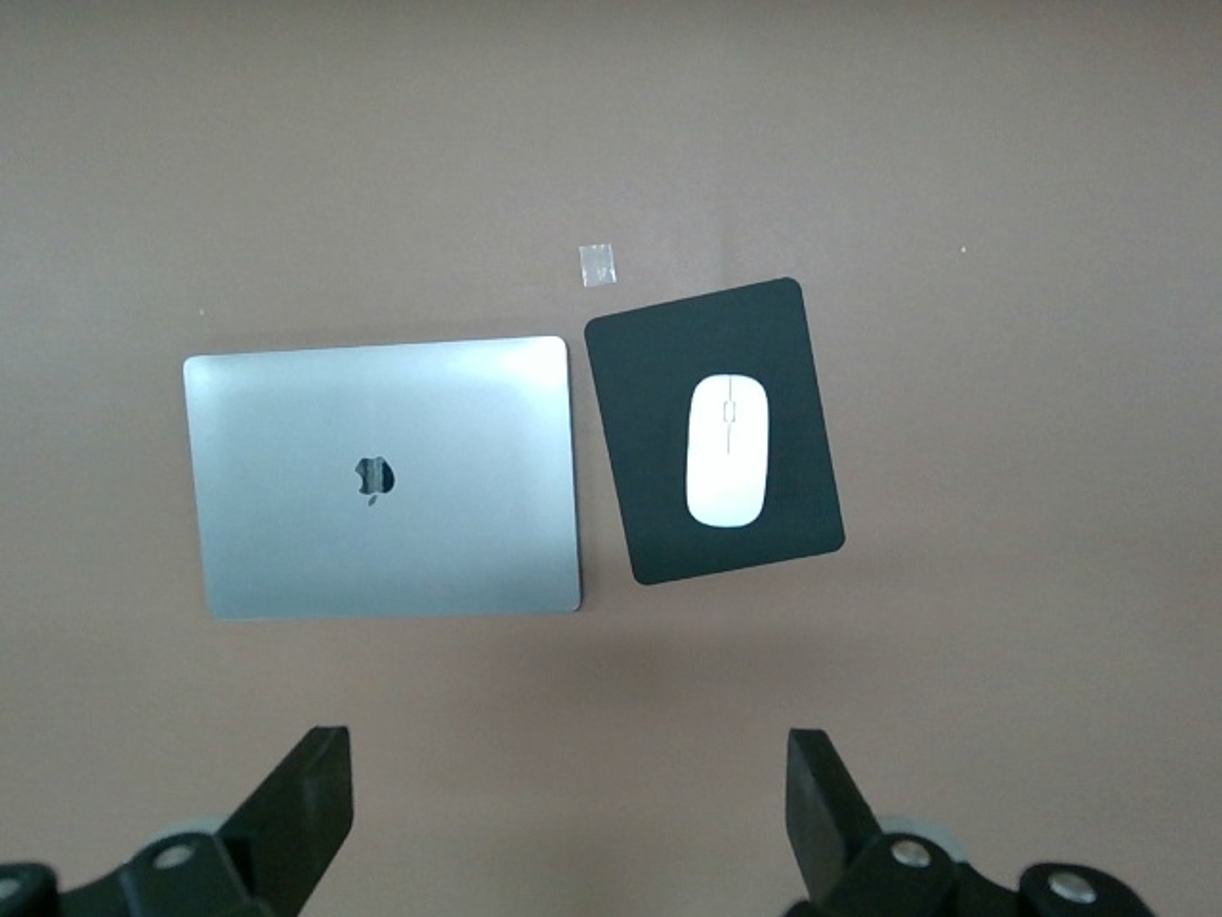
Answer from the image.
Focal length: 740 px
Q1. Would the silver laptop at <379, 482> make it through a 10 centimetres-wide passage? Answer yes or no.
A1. No

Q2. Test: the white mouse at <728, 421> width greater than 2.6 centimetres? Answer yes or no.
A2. Yes

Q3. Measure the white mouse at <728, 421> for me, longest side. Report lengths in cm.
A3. About 11.3 centimetres

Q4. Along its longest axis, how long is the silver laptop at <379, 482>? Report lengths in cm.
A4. About 30.1 centimetres

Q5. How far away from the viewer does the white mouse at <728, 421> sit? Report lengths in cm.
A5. About 55.3 centimetres

